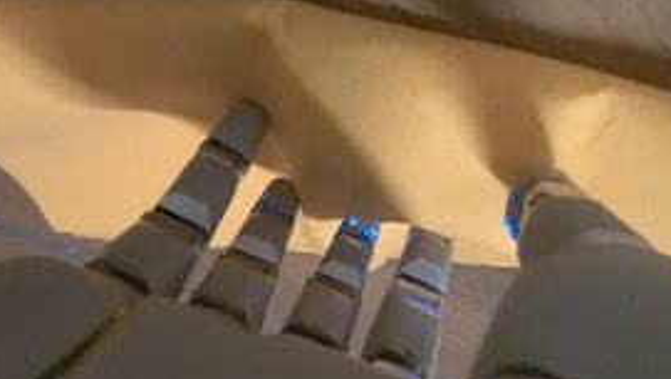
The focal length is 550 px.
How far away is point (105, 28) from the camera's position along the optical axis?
139mm

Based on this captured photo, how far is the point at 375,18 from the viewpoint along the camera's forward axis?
0.461ft

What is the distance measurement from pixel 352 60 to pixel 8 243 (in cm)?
25.1

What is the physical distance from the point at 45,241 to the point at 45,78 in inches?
6.81

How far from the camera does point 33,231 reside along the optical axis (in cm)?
28.3

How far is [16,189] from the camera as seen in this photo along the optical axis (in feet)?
0.815

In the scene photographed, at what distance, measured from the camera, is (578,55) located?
0.496 ft

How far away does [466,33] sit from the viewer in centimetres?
14.4

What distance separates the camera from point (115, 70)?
0.142 meters

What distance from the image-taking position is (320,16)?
134 millimetres

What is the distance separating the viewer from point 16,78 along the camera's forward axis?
145 mm

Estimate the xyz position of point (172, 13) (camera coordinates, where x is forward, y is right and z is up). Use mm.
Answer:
(136, -40, 39)

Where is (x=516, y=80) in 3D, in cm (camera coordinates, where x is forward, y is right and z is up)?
(13.3, 4.4, 2.4)

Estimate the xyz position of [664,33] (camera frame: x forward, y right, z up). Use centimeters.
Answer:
(14.4, 8.7, 3.8)
